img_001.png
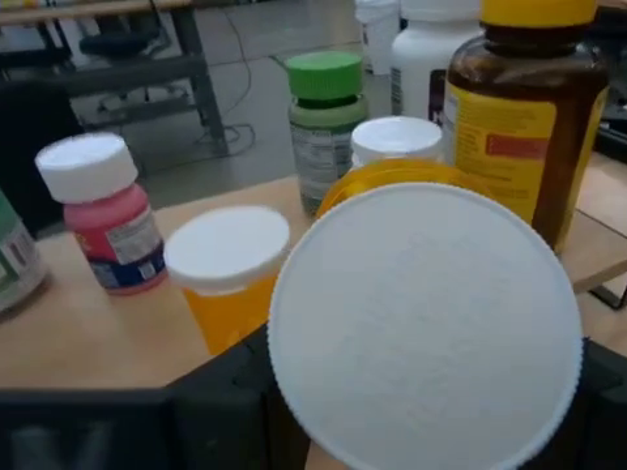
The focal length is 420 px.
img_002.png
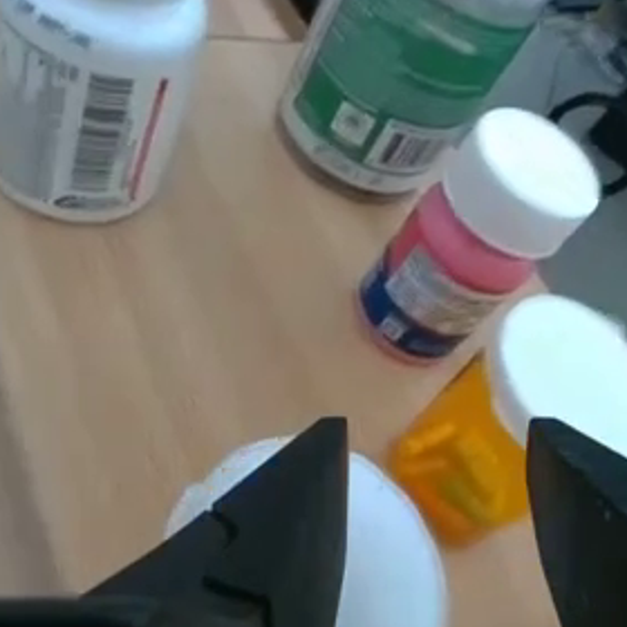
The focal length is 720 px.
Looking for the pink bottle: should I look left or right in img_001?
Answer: Left.
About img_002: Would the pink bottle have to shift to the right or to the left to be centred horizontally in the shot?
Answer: Left.
